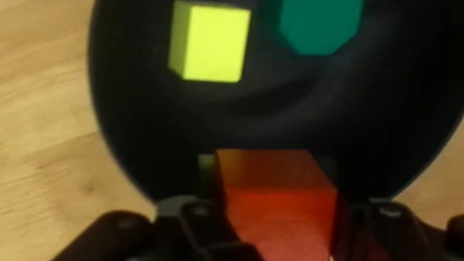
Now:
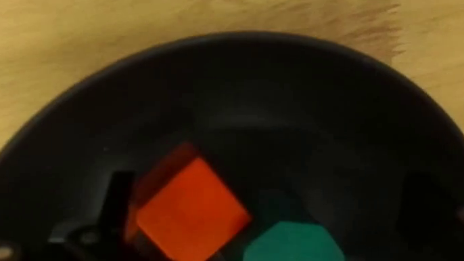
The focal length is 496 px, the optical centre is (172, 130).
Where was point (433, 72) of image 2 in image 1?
out of view
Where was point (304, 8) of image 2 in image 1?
out of view
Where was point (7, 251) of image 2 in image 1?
on the gripper
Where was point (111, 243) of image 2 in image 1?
on the gripper
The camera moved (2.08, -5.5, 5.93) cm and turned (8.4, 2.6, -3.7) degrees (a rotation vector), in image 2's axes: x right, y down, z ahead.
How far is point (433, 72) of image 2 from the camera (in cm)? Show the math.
Same point in image 1: out of view, so can't triangulate
Depth by eye ~ 21.0 cm
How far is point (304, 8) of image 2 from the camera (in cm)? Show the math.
Same point in image 1: out of view, so can't triangulate
Depth by eye ~ 19.7 cm
